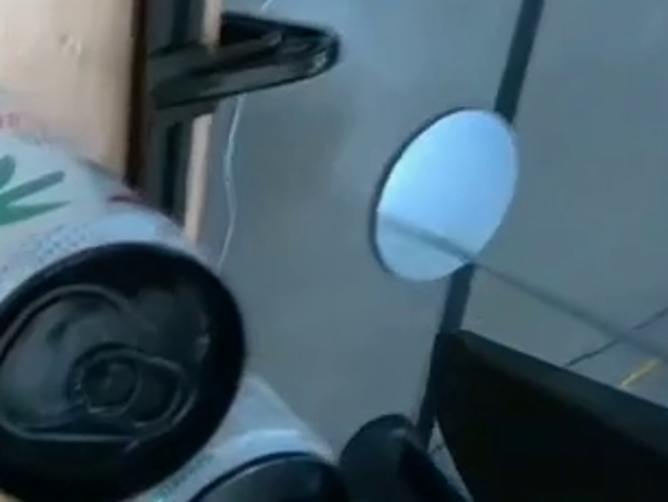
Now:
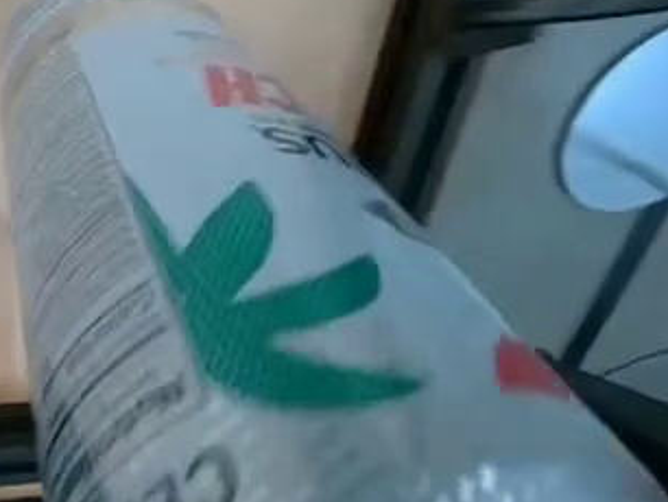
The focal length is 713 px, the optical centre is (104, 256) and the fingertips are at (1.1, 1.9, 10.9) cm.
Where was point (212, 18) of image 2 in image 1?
out of view
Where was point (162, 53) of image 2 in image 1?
out of view
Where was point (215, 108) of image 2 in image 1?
out of view
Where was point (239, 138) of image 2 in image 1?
[5, 141]
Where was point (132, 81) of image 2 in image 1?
out of view
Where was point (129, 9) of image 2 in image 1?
out of view
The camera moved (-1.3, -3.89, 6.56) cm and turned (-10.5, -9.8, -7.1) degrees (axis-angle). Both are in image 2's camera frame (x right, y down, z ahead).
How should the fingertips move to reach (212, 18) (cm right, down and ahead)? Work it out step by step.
In image 1: out of view, so can't triangulate
Depth ≈ 14.0 cm
Right of the camera = (x - centre x) * depth / focal length = (212 - 104) * 14.0 / 713 = 2.1 cm
Down from the camera = (y - centre y) * depth / focal length = (18 - 256) * 14.0 / 713 = -4.7 cm
Offset = (right, down, depth) - fingertips = (2.1, -4.7, 14.0) - (1.1, 1.9, 10.9) = (1.0, -6.6, 3.1) cm
Between the fingers? no
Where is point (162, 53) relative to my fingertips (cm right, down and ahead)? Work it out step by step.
In image 1: out of view, so can't triangulate
Depth ≈ 12.0 cm
Right of the camera = (x - centre x) * depth / focal length = (162 - 104) * 12.0 / 713 = 1.0 cm
Down from the camera = (y - centre y) * depth / focal length = (53 - 256) * 12.0 / 713 = -3.4 cm
Offset = (right, down, depth) - fingertips = (1.0, -3.4, 12.0) - (1.1, 1.9, 10.9) = (-0.1, -5.3, 1.1) cm
Between the fingers? no
